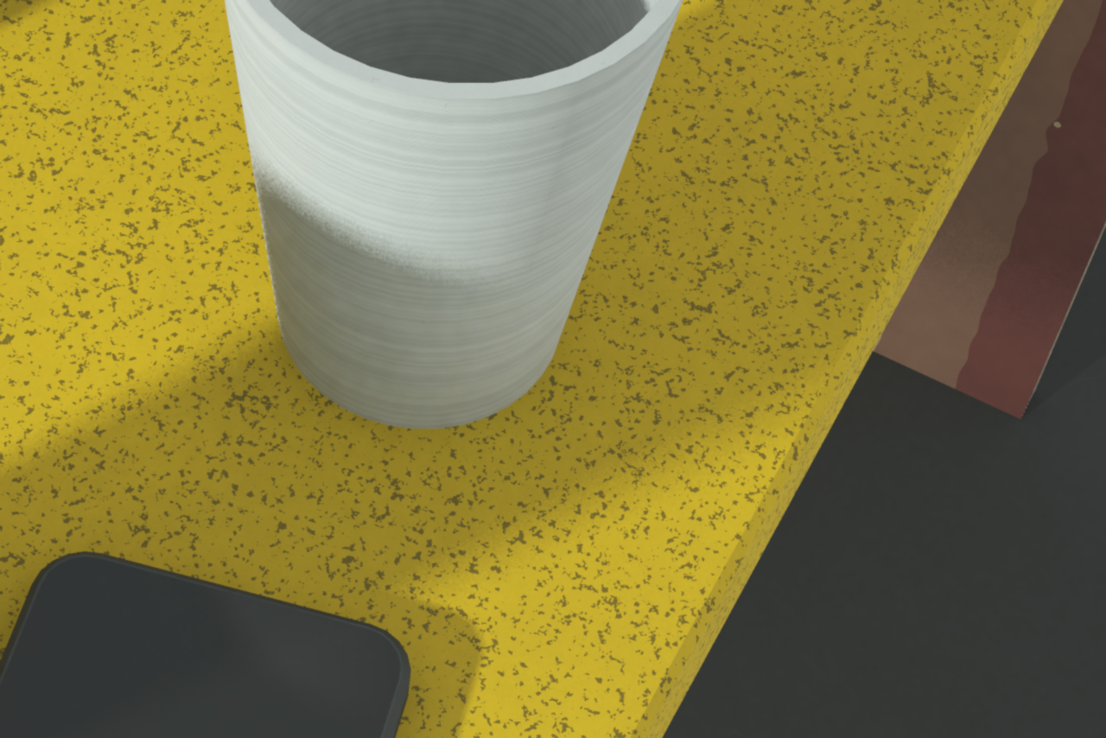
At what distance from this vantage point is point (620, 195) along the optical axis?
55.3 centimetres

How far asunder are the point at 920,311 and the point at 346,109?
101.0 centimetres

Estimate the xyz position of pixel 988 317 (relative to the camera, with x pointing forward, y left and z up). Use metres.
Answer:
(1.394, -0.217, 0.026)

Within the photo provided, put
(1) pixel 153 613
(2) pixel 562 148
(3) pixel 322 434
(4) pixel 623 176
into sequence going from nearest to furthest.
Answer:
(2) pixel 562 148, (1) pixel 153 613, (3) pixel 322 434, (4) pixel 623 176

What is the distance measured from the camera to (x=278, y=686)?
1.565ft

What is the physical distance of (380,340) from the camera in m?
0.490

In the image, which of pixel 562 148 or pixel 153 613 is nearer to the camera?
pixel 562 148

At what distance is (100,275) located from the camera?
0.531 metres

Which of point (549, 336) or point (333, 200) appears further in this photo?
point (549, 336)

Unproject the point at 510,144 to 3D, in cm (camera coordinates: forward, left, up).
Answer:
(43.4, 0.7, 3.5)

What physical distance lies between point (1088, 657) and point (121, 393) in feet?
3.045

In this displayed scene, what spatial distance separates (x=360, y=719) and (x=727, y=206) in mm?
139

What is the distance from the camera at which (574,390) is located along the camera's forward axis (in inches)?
20.72

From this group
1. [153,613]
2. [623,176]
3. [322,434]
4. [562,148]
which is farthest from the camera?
[623,176]

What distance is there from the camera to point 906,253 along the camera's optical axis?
55.4cm

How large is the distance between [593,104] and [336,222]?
5.2 centimetres

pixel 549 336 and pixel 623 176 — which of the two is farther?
pixel 623 176

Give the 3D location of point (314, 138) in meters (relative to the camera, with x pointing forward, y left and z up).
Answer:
(0.443, 0.038, 0.037)

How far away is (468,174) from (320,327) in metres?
0.068

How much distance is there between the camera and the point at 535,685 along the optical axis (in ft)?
1.611

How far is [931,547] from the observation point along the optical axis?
1395 millimetres

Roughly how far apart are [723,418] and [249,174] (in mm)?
106

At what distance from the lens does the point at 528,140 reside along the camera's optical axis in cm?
43.4
